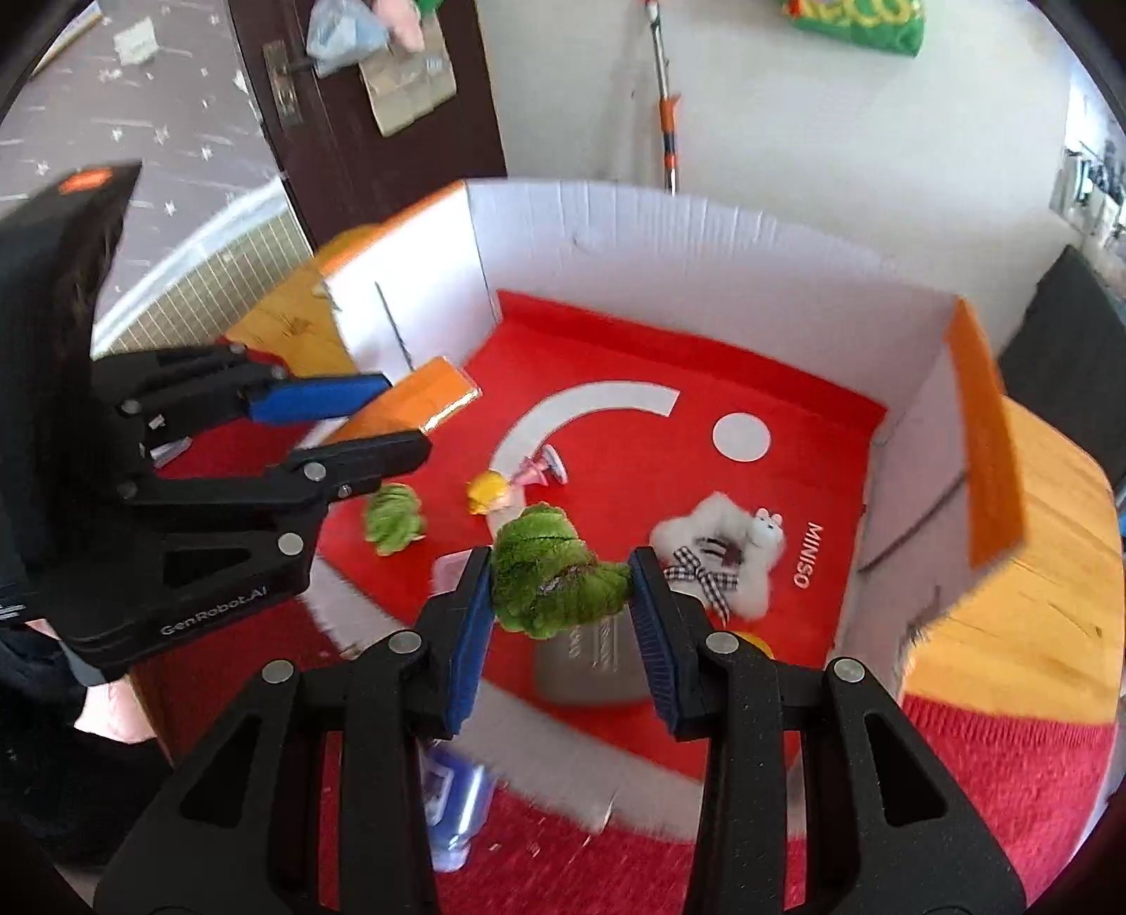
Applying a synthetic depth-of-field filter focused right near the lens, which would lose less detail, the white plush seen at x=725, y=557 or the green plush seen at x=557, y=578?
the green plush
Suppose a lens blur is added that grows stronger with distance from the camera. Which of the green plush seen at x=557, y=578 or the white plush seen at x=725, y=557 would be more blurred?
the white plush
